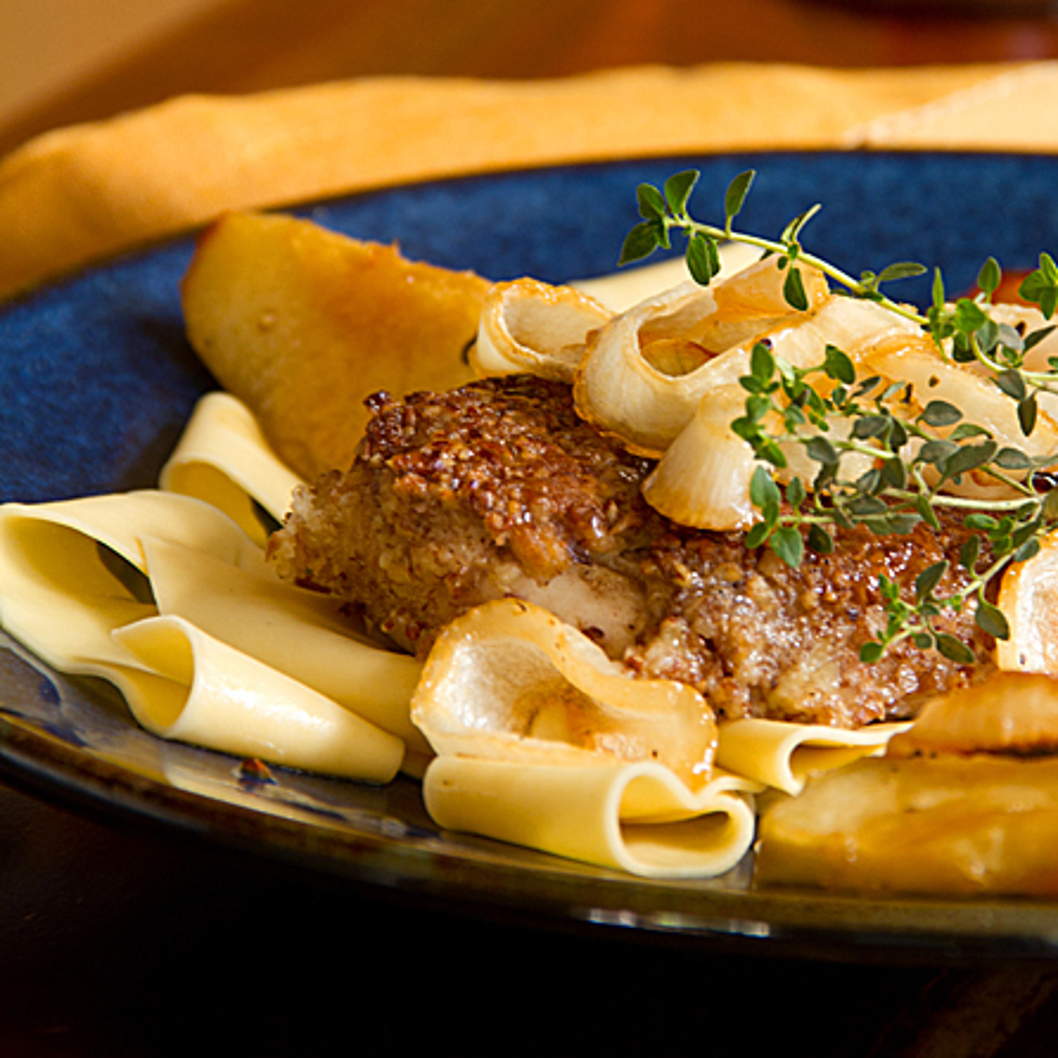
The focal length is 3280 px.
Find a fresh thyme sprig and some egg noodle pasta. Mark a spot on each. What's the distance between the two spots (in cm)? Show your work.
Fresh thyme sprig: pixel (935, 442), depth ~ 45.0 cm
Egg noodle pasta: pixel (594, 810), depth ~ 41.5 cm
Offset in the image plane ~ 6.5 cm
Depth offset = 45.0 - 41.5 = 3.5 cm
Distance = sqrt(offset in the image plane**2 + depth offset**2) = sqrt(6.5**2 + 3.5**2) = 7.4 cm
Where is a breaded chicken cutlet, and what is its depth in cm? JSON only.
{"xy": [606, 556], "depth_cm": 45.8}
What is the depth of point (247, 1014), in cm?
42.0
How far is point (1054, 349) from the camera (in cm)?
49.9
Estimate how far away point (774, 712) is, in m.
0.456
